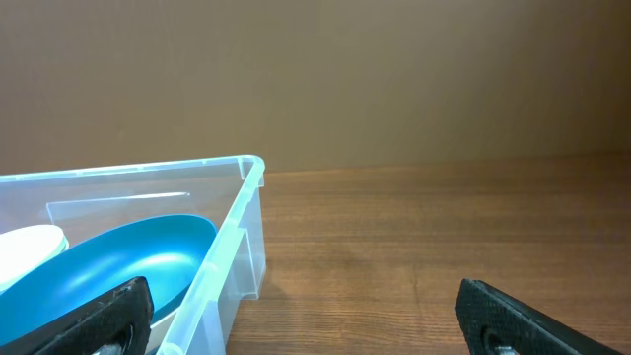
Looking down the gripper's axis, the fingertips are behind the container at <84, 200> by 27 centimetres.
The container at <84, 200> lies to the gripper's left.
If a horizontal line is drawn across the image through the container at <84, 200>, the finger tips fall below it.
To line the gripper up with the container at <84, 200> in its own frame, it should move 29 centimetres to the left and 12 centimetres down.
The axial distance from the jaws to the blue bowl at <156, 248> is 23 centimetres.
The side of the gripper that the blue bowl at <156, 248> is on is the left.
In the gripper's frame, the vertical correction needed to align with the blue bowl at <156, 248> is 16 centimetres down.
